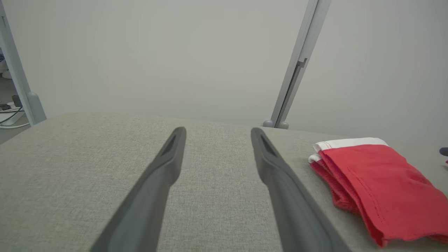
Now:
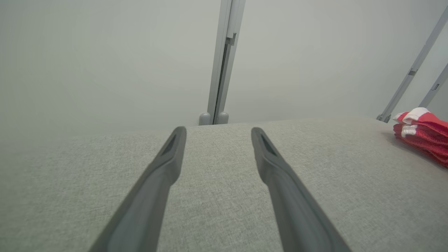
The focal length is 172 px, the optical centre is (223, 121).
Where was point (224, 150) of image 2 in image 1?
[289, 143]
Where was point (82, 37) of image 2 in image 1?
[196, 56]
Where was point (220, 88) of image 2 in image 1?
[285, 101]
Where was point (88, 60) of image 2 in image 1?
[196, 71]
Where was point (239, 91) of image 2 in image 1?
[301, 106]
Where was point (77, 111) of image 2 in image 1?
[181, 104]
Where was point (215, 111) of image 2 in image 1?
[277, 120]
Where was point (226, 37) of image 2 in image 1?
[298, 61]
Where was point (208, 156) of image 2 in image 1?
[278, 143]
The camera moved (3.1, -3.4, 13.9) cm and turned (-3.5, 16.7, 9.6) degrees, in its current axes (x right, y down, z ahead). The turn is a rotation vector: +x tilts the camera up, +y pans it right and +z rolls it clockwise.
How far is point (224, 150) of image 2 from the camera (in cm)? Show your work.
Same point in image 1: (289, 143)
Lens distortion: small
Without the rotation = (289, 143) rotated by (3.5, -16.7, -9.6) degrees = (238, 125)
Disparity in y = 125 - 150 = -25 px
Pixels from centre = 125 - 121 = 4 px
Depth = (focal length * move down - pixels from centre * move ahead) / disparity = (172 * (-3.4) - 4 * 13.9) / (-25) = (-584.8 - 55.6) / (-25) = -640.4 / (-25) = 25.6 cm
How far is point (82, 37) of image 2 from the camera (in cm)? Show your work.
Same point in image 1: (196, 56)
Lens distortion: too large to triangulate
Depth ≈ 38.1 cm
